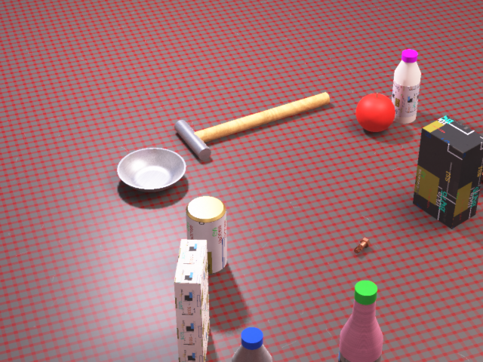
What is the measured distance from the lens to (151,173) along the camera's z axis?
1.982 meters

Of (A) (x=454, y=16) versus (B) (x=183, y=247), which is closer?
(B) (x=183, y=247)

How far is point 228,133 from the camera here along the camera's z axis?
6.803 ft

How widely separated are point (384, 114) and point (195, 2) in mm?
688

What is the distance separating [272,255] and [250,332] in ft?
1.268

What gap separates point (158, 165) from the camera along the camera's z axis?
6.555ft

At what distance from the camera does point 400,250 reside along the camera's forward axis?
1.811 metres

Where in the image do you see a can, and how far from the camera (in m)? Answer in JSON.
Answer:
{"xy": [209, 228], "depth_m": 1.700}

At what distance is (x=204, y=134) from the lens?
2051 millimetres

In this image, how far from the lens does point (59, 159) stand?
202.7 centimetres

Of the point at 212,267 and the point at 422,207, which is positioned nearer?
the point at 212,267

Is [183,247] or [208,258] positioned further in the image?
[208,258]

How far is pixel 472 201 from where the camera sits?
1.854m

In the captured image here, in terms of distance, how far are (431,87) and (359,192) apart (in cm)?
40.5

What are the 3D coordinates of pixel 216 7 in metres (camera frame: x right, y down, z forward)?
(-0.061, -0.415, 2.507)

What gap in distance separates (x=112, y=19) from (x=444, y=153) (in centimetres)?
99.4

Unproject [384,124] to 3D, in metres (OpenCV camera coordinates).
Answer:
(0.281, -0.111, 2.058)

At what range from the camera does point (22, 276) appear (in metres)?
1.765
